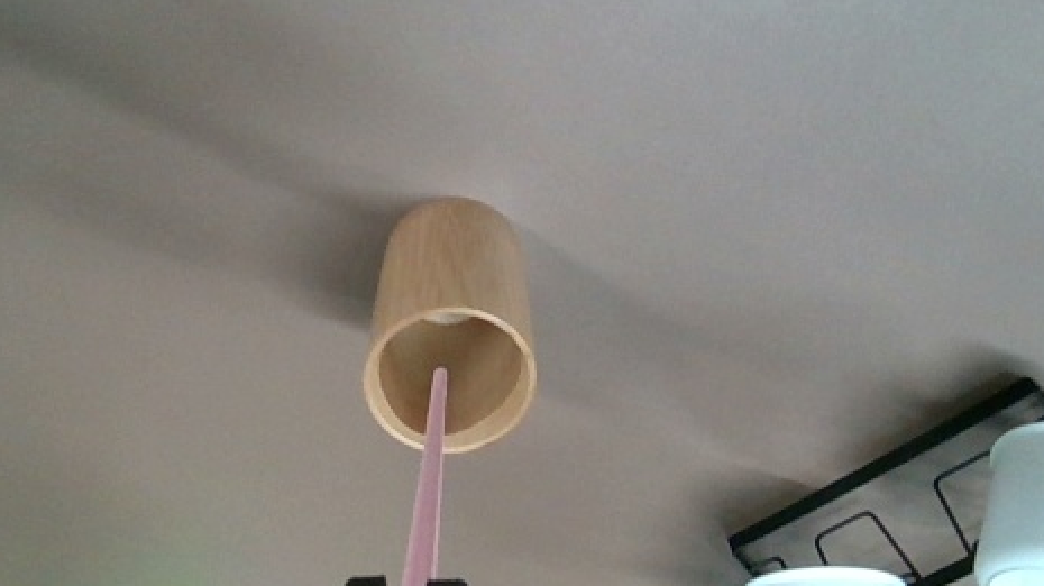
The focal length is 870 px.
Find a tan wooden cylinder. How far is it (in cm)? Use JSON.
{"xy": [450, 306], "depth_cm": 38.2}
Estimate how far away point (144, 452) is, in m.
0.58
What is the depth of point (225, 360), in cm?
54.7
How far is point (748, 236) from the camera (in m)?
0.50
